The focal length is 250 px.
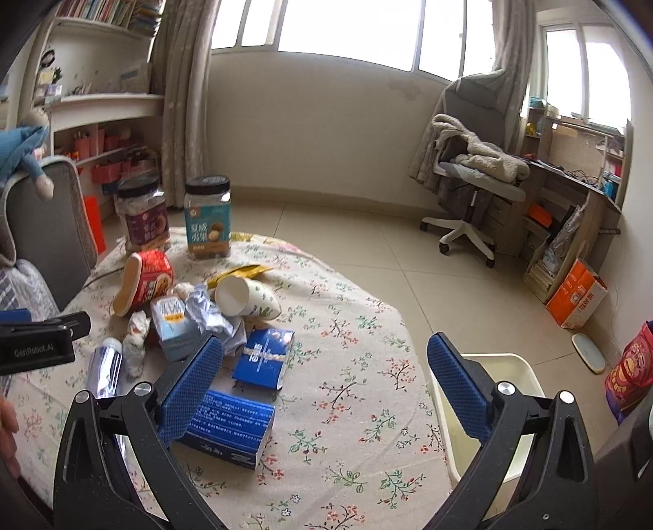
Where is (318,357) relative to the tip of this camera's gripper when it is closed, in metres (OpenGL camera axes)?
(-0.014, -0.089, -0.204)

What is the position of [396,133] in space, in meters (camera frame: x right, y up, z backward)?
(0.461, 0.880, -1.455)

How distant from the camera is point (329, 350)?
0.35m

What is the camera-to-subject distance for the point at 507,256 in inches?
62.03

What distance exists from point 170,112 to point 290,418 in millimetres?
1573

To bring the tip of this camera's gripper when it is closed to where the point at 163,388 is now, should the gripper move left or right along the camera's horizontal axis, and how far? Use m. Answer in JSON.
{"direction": "left", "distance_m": 0.060}

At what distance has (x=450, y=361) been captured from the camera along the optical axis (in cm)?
9.1

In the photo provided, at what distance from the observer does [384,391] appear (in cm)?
30.7

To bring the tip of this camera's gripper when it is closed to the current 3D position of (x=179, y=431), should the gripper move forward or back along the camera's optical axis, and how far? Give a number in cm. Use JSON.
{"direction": "back", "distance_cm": 6.6}

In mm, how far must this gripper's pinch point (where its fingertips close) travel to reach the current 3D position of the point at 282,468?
189

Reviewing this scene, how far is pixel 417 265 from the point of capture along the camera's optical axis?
124.1cm

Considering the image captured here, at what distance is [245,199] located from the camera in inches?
58.81

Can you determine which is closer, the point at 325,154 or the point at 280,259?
the point at 280,259

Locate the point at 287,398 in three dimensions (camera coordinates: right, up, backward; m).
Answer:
(-0.047, -0.157, -0.269)

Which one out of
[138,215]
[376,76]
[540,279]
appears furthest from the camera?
[376,76]

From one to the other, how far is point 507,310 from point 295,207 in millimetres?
1363

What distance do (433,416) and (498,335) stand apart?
34.75 inches

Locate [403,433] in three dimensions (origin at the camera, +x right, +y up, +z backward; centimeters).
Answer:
(9.7, -21.0, -25.7)

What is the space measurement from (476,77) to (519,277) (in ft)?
4.74

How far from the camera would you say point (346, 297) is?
0.46m

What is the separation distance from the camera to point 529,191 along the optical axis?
4.119 ft

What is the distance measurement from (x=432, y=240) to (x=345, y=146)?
2.792ft

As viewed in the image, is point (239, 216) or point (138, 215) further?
point (239, 216)

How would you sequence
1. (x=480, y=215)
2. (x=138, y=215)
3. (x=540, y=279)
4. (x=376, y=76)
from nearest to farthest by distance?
(x=138, y=215) → (x=540, y=279) → (x=376, y=76) → (x=480, y=215)

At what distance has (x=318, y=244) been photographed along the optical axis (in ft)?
3.80

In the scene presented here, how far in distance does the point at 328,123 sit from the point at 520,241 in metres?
1.60

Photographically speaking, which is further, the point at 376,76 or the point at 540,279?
the point at 376,76
